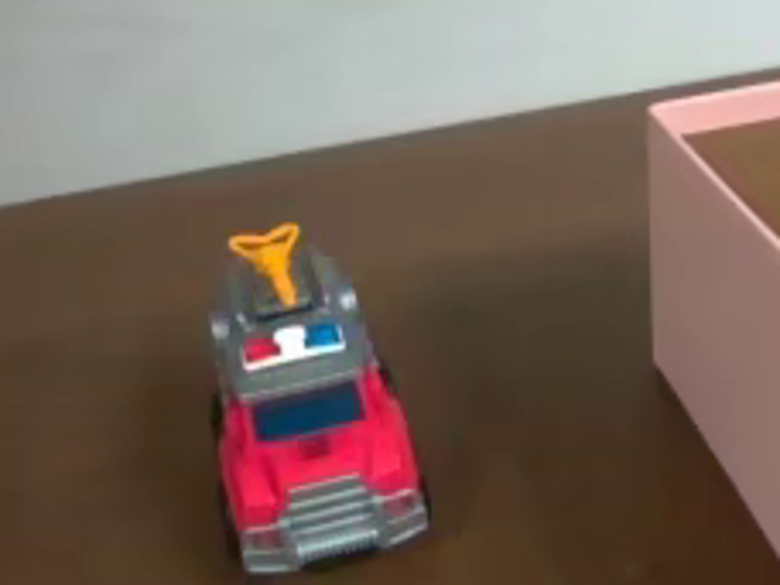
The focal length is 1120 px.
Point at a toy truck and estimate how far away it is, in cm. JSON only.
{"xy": [326, 497], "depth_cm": 32.7}
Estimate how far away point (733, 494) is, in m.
0.355
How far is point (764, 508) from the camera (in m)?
0.334
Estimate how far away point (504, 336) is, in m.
0.449
